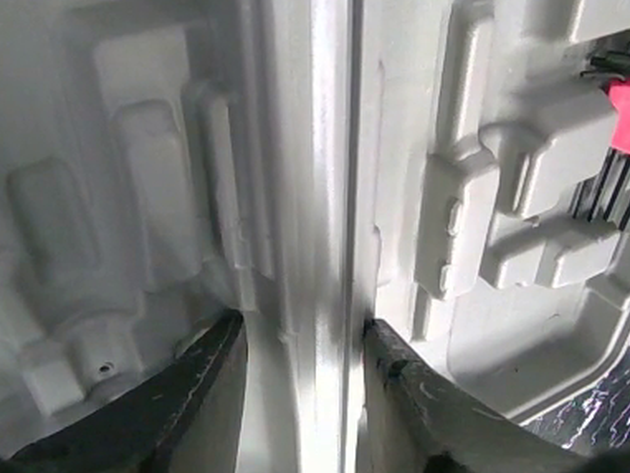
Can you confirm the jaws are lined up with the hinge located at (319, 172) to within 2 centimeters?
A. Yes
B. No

B

